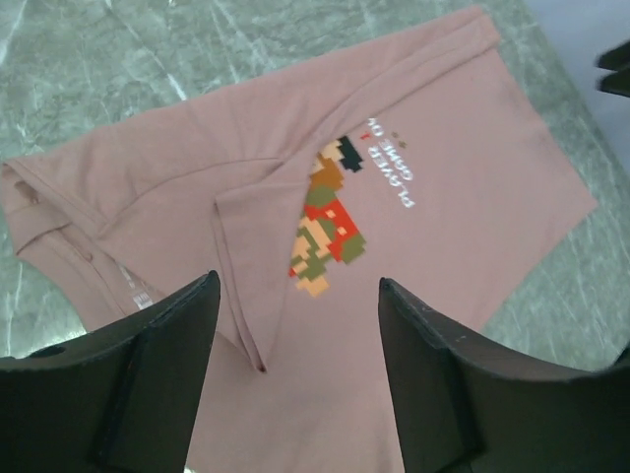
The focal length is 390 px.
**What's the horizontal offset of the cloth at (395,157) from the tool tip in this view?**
9.6 centimeters right

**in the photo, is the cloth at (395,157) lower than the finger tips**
no

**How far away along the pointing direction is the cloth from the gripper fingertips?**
around 27.4 centimeters

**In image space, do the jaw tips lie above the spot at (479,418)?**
yes

